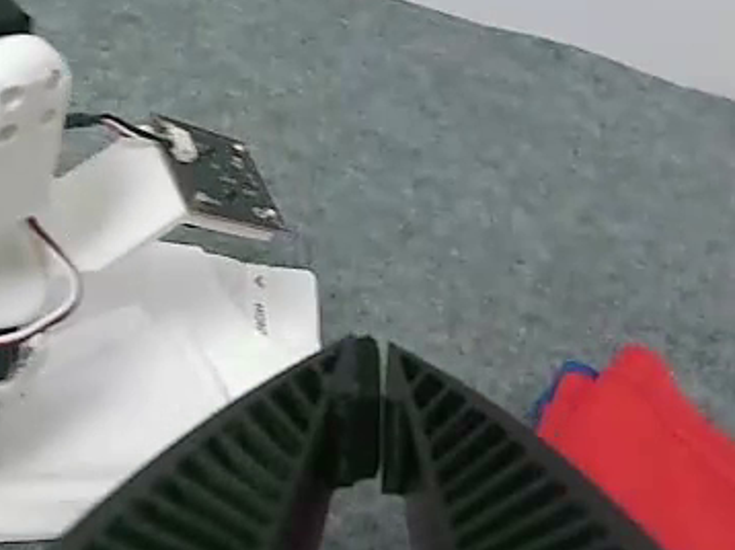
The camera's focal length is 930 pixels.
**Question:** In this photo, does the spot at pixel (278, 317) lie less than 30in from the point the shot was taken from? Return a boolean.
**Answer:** True

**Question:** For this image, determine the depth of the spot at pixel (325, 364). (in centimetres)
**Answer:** 13

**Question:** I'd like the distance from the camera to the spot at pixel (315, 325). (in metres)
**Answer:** 0.41

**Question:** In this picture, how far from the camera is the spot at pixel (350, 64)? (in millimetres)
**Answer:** 543

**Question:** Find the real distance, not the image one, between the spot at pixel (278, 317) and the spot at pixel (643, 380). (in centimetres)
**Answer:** 16

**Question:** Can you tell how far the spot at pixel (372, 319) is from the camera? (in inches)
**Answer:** 17

